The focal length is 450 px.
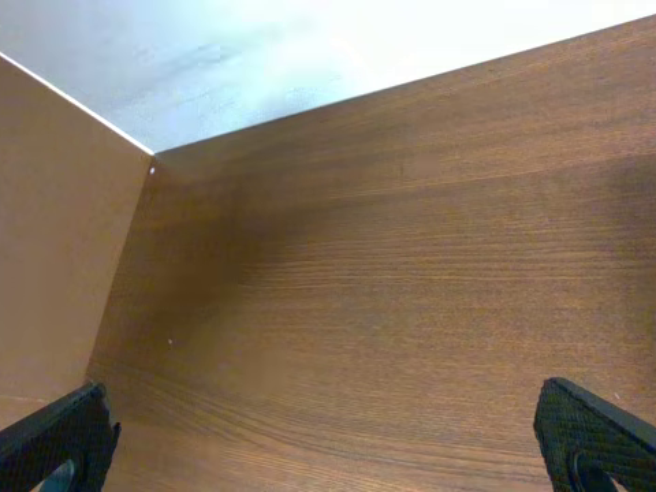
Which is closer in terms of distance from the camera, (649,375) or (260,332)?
(649,375)

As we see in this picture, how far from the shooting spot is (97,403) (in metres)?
0.089

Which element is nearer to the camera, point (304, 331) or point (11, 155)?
point (304, 331)

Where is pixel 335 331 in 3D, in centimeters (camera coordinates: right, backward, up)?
(0.8, -46.0, -8.8)

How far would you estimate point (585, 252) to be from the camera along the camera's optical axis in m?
0.363

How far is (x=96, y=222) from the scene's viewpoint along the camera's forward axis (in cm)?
69.9

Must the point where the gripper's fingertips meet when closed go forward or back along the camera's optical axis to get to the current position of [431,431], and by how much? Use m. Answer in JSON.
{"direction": "forward", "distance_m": 0.278}

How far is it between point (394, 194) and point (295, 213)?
0.433ft

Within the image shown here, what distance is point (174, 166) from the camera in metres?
0.742

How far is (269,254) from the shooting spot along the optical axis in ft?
1.808

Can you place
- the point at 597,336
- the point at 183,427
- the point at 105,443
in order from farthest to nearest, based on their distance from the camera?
the point at 183,427
the point at 597,336
the point at 105,443

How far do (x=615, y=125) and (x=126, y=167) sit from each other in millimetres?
693

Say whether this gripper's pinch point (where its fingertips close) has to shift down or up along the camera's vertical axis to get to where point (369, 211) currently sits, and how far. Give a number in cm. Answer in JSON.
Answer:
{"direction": "up", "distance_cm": 7.3}

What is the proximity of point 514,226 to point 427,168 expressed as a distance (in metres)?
0.117

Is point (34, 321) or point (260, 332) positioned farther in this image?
point (34, 321)

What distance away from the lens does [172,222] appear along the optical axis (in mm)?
685

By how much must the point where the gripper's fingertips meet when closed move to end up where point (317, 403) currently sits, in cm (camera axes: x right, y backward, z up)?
(-1.0, -34.3, -12.2)

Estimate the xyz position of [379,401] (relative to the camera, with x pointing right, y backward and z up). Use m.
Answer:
(0.047, -0.407, -0.143)

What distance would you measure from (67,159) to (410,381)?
1.952ft

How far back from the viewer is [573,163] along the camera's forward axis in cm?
39.7

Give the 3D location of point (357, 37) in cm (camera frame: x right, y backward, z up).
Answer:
(3.2, -48.7, 22.9)

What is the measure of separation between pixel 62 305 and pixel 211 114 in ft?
1.172

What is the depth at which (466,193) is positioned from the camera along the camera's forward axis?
1.450 feet

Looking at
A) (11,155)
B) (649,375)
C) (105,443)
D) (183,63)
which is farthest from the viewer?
(11,155)

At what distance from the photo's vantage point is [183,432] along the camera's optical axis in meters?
0.513

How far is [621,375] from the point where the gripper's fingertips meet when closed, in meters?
0.316

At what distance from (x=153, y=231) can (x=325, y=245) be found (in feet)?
1.093
